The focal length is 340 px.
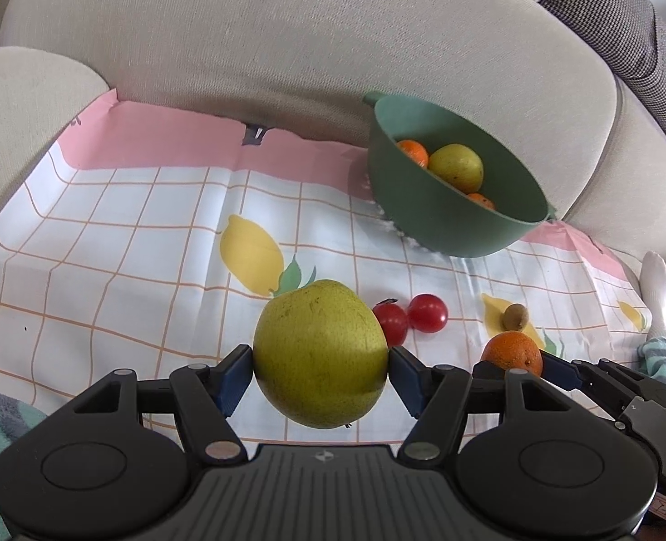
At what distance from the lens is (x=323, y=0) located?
0.280 metres

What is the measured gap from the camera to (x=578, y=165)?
432 mm

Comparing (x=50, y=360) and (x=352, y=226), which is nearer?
(x=50, y=360)

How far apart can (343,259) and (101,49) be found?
39.1 centimetres

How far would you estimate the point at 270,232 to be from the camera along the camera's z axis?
0.875 ft

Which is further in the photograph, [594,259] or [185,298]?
[594,259]

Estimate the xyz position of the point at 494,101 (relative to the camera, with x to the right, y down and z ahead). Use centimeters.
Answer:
(21.0, -21.8, 36.4)

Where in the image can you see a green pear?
(320,354)

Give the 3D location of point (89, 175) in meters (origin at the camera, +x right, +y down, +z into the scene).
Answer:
(-0.234, -0.092, 0.256)

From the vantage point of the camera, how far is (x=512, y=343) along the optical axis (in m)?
0.201

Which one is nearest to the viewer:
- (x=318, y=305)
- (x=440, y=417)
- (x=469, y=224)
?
(x=440, y=417)

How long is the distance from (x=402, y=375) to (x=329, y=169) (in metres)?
0.249

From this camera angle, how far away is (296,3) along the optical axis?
0.280 meters

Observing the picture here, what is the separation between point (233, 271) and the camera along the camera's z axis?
0.771 feet

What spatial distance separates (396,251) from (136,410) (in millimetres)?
255

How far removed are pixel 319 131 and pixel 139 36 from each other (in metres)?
0.256

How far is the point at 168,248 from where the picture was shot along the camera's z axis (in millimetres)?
231

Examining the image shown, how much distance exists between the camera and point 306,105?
0.358 m
